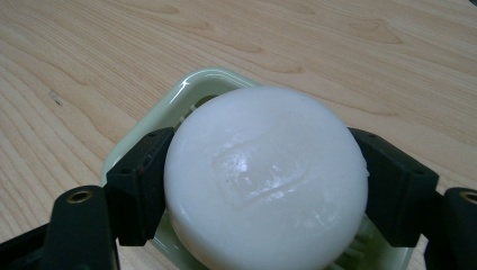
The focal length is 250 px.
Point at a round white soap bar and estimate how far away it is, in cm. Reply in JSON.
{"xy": [266, 174], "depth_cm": 6.8}
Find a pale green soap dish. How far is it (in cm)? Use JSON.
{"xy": [197, 93], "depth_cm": 13.0}
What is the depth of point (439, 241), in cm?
6.2
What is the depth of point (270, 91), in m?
0.083
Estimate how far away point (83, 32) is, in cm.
20.1
